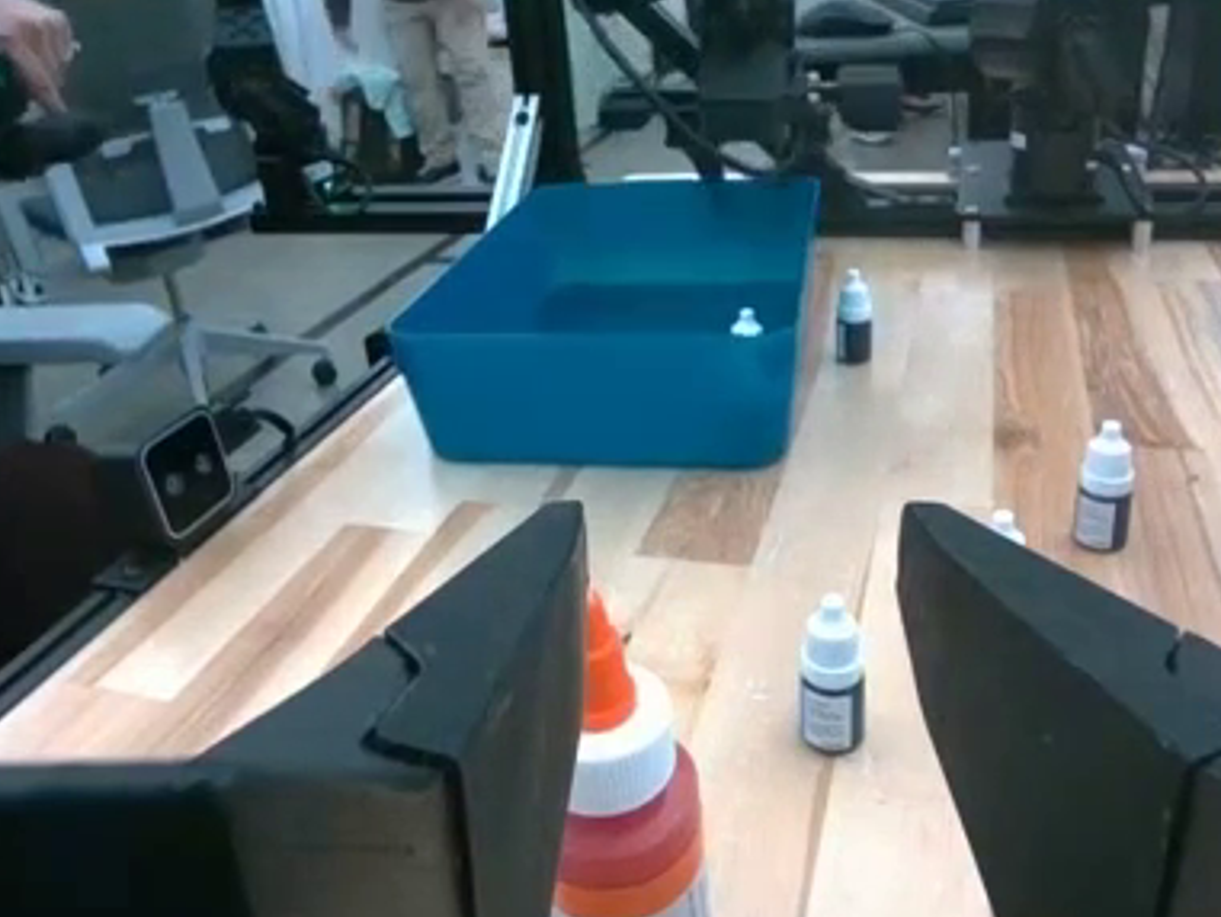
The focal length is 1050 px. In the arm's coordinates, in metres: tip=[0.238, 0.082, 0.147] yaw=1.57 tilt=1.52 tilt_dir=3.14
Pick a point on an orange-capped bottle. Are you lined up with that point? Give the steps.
Orange-capped bottle: pixel (616, 803)
Where the gripper would land, going straight down: below the image
Offset right in the image ≈ -0.018 m
Offset up in the image ≈ 0.052 m
Image right, in the arm's axes = (cos(yaw), sin(yaw)) = (cos(1.57), sin(1.57)) = (0.001, 1.000)
Image up, in the arm's axes = (-sin(yaw), cos(yaw)) = (-1.000, 0.001)
Move = offset right × image right + offset up × image up = -0.018 × (0.001, 1.000) + 0.052 × (-1.000, 0.001) = (-0.052, -0.018) m
Goal = tip + move = (0.238, 0.082) + (-0.052, -0.018) = (0.186, 0.064) m
Distance to move = √((-0.052)² + (-0.018)²) = 0.055 m
Lined up (within 0.02 m)? 0.055 ≥ 0.02, so no
